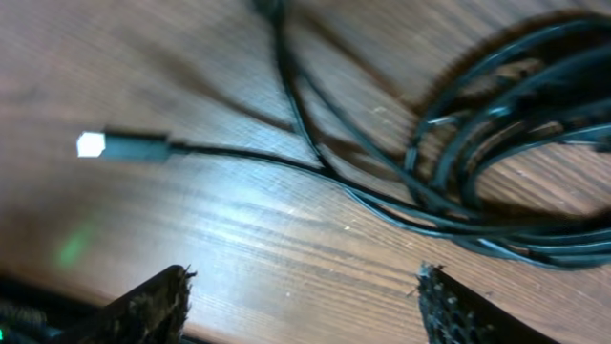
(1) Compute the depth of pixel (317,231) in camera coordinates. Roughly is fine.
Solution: The camera is 18 cm from pixel (317,231).
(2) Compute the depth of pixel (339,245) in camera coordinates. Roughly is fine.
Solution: The camera is 18 cm from pixel (339,245).
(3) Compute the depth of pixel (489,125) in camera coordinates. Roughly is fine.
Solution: The camera is 13 cm from pixel (489,125).
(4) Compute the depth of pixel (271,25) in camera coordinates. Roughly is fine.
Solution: The camera is 11 cm from pixel (271,25).
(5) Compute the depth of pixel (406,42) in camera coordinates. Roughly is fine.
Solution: The camera is 11 cm from pixel (406,42).
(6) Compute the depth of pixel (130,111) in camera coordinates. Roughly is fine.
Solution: The camera is 14 cm from pixel (130,111).
